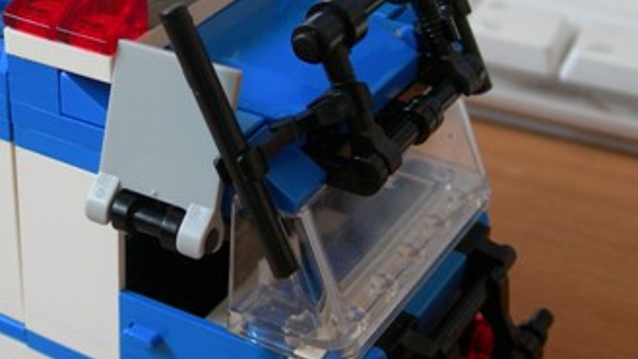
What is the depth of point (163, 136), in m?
0.15
